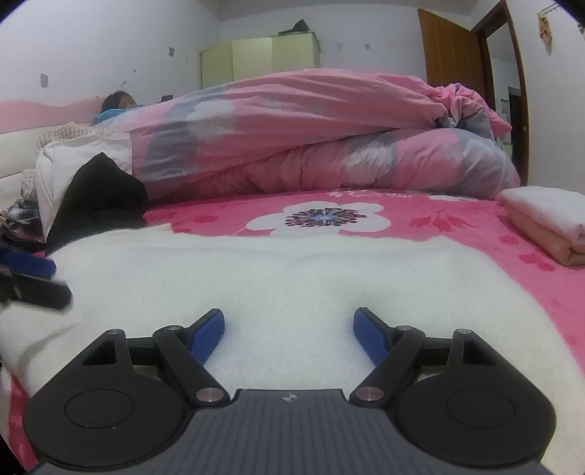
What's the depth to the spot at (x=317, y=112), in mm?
It's roughly 596 mm from the lens.
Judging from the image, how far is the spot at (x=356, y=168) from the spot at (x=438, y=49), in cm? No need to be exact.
~209 cm
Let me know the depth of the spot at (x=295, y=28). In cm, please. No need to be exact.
That's 176 cm.
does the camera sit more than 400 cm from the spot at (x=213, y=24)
Nope.
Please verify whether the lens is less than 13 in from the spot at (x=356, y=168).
Nope.
